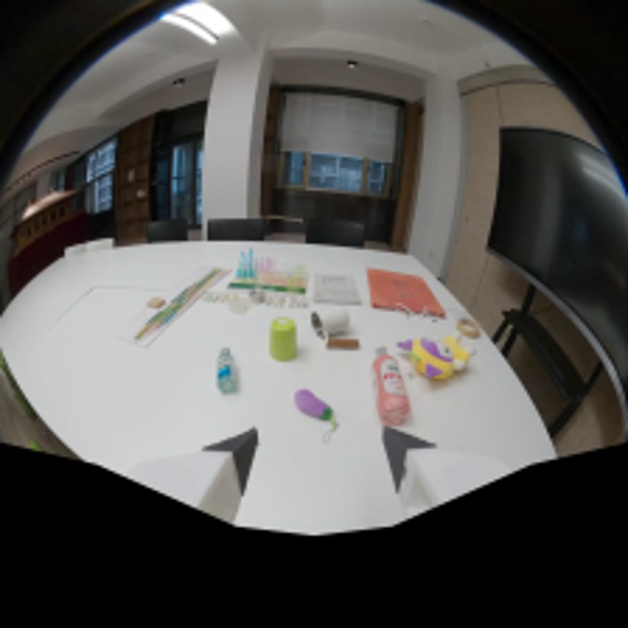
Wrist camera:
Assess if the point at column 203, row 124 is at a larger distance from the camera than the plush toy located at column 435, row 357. Yes
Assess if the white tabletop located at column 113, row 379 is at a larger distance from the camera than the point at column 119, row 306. No
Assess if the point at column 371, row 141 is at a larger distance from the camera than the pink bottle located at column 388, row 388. Yes
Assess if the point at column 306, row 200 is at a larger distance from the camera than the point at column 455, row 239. Yes
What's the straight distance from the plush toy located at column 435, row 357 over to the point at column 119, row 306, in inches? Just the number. 42.7
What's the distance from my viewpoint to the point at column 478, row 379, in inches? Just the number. 22.0
